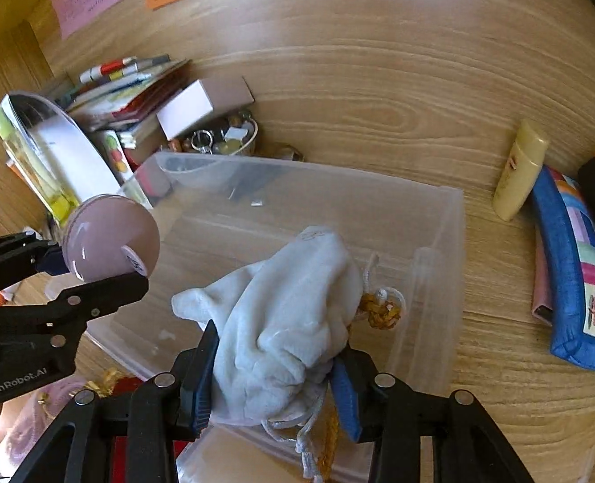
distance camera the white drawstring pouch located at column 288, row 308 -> 89 millimetres
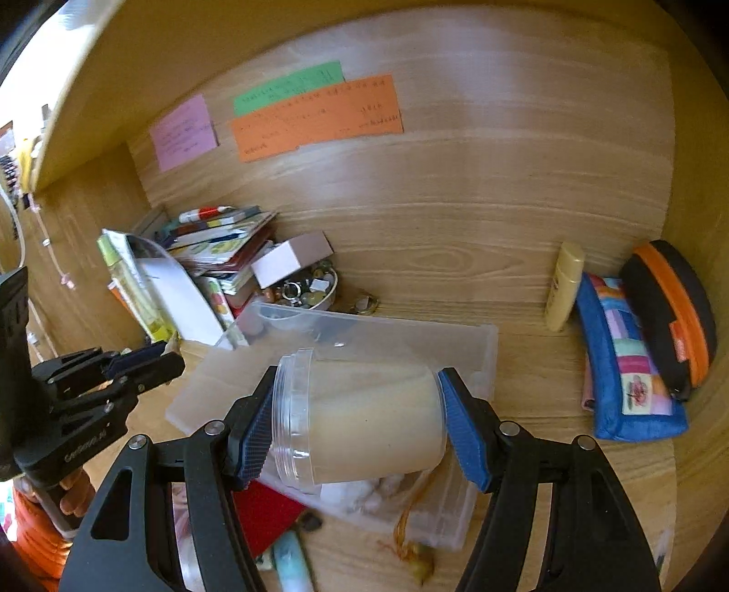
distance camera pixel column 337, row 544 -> 159 millimetres
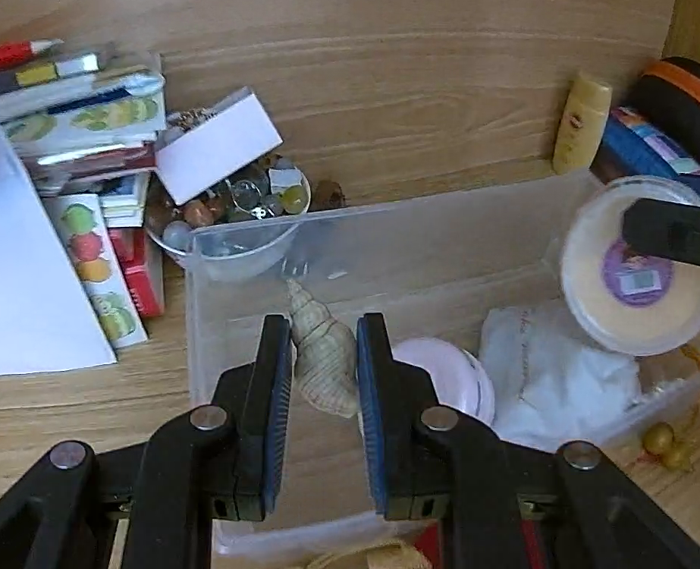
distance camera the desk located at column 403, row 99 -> 338 millimetres
